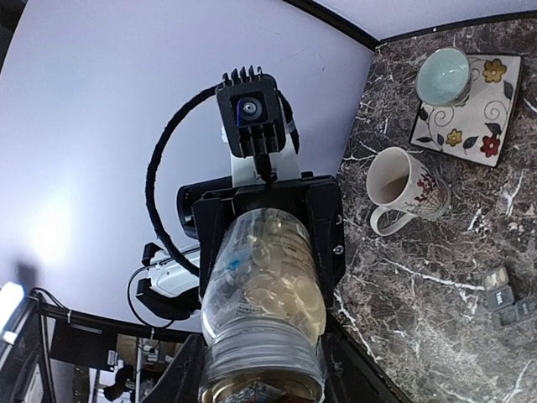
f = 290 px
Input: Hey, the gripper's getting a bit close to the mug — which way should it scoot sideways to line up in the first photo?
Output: right
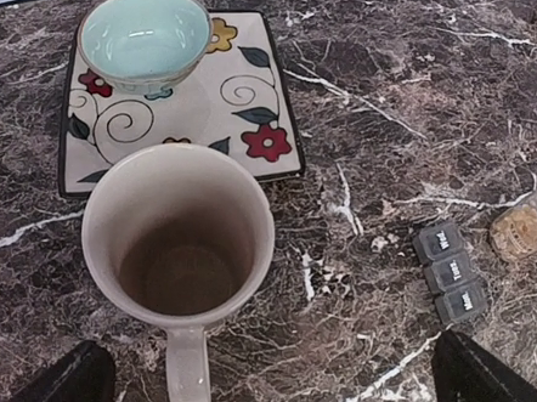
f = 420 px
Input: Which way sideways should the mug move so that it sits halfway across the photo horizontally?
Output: right
